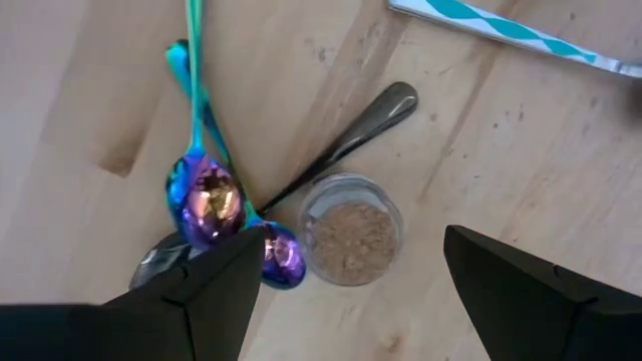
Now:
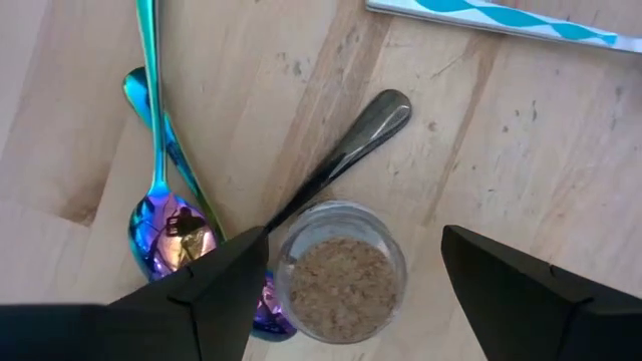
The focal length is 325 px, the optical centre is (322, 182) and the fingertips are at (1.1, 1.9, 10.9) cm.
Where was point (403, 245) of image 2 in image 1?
[402, 213]
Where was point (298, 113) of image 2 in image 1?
[319, 95]
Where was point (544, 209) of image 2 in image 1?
[519, 197]
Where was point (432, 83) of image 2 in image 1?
[438, 80]
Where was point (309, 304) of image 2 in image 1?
[326, 251]
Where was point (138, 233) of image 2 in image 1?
[173, 187]
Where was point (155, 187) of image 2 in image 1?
[192, 149]
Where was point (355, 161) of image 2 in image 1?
[365, 141]
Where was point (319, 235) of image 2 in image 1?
[336, 199]
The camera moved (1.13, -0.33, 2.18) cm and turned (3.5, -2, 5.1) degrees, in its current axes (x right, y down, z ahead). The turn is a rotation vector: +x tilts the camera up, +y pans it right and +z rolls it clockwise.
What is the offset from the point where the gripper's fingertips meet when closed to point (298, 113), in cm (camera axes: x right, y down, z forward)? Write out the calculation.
In image 1: (319, 95)
Lens distortion: small
Without the rotation = (319, 95) rotated by (-3.5, 2, -5.1) degrees = (324, 116)
Shift in x = 324 - 298 = 26 px
Pixels from centre = 324 - 322 = 2 px
Depth = (focal length · move right - pixels from centre · move ahead) / shift = (325 · 1.13 - 2 · 2.18) / 26 = (367.25 - 4.36) / 26 = 362.89 / 26 = 14.0 cm
Right of the camera = (x - centre x) · depth / focal length = (298 - 322) · 14.0 / 325 = -1.0 cm
Down from the camera = (y - centre y) · depth / focal length = (113 - 182) · 14.0 / 325 = -3.0 cm
Offset = (right, down, depth) - fingertips = (-1.0, -3.0, 14.0) - (1.1, 1.9, 10.9) = (-2.1, -4.9, 3.1) cm
Between the fingers? no
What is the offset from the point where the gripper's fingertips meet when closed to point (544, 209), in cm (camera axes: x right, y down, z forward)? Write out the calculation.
In image 1: (519, 197)
Lens distortion: small
Without the rotation = (519, 197) rotated by (-3.5, 2, -5.1) degrees = (537, 199)
Shift in y = 199 - 209 = -10 px
Pixels from centre = 199 - 182 = 17 px
Depth = (focal length · move down - pixels from centre · move ahead) / shift = (325 · (-0.33) - 17 · 2.18) / (-10) = (-107.25 - 37.06) / (-10) = -144.31 / (-10) = 14.4 cm
Right of the camera = (x - centre x) · depth / focal length = (544 - 322) · 14.4 / 325 = 9.8 cm
Down from the camera = (y - centre y) · depth / focal length = (209 - 182) · 14.4 / 325 = 1.2 cm
Offset = (right, down, depth) - fingertips = (9.8, 1.2, 14.4) - (1.1, 1.9, 10.9) = (8.7, -0.7, 3.5) cm
Between the fingers? no
